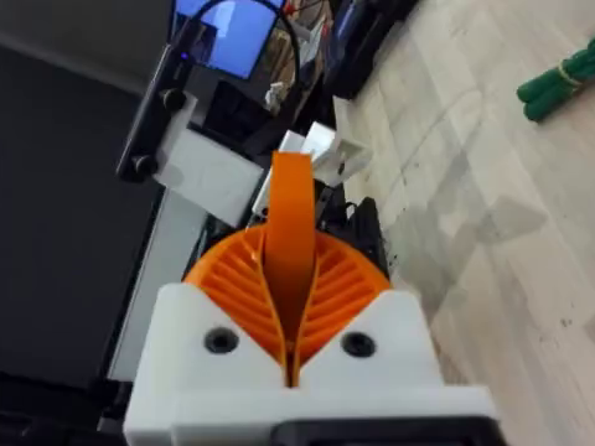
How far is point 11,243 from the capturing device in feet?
7.579

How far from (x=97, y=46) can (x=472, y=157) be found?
329.8cm

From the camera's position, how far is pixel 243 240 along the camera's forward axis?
0.170 meters

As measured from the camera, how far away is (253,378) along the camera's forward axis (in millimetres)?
117

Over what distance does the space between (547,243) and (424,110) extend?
10.70 inches

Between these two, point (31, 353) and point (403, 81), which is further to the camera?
point (31, 353)

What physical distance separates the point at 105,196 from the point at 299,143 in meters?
2.612

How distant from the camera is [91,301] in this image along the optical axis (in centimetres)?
231.6

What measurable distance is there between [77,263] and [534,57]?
2.457 meters

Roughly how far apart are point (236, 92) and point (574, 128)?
25.41 inches

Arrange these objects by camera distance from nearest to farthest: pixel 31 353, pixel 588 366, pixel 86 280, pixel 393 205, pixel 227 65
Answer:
pixel 588 366 < pixel 393 205 < pixel 227 65 < pixel 31 353 < pixel 86 280

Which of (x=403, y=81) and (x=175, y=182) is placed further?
(x=403, y=81)

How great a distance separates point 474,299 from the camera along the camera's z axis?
394 millimetres

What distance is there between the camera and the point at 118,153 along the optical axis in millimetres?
2909

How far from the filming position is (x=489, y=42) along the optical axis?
0.485 metres

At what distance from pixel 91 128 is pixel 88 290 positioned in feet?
3.859

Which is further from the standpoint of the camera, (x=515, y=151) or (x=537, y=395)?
(x=515, y=151)

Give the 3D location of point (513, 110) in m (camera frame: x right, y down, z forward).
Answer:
(0.195, -0.102, 0.418)

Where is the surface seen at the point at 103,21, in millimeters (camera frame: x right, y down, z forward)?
(-1300, -1352, 2955)

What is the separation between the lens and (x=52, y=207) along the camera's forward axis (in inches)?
99.00

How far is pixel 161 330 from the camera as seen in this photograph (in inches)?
5.01

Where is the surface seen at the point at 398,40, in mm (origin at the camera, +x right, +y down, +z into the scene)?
(156, -284, 707)

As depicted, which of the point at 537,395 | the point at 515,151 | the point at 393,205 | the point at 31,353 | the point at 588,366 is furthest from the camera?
the point at 31,353
